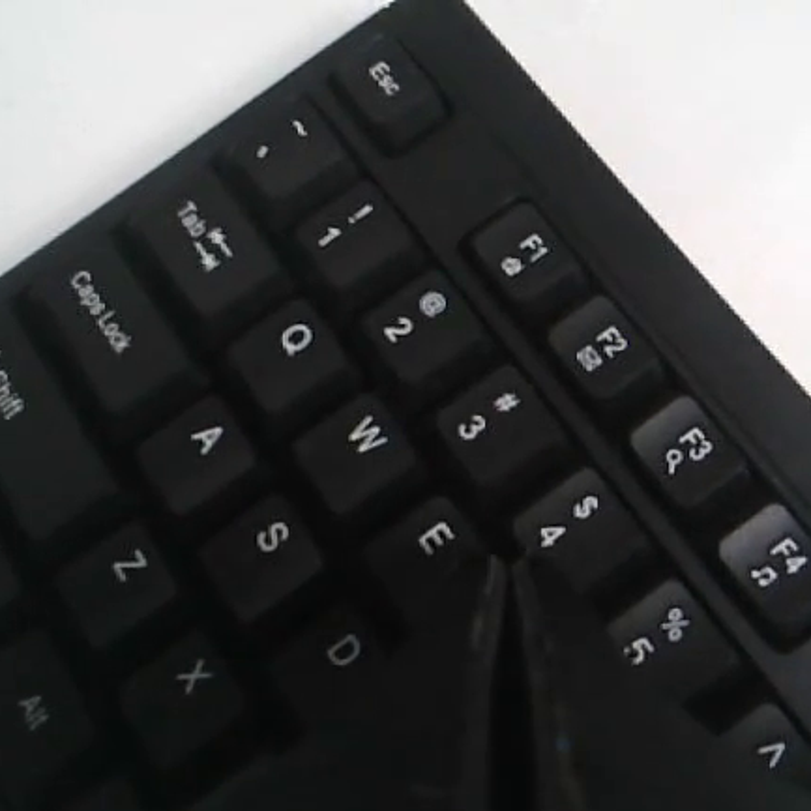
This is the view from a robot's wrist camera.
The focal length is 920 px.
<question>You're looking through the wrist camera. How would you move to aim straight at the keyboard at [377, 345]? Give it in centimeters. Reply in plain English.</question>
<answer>The gripper is lined up with the keyboard at [377, 345] once it moves 1.9 centimeters to the left and 3.5 centimeters up.</answer>
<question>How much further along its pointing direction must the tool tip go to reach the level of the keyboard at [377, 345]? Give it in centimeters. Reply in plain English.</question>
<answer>Looking down the gripper's axis, the fingertips are behind the keyboard at [377, 345] by 3.2 centimeters.</answer>
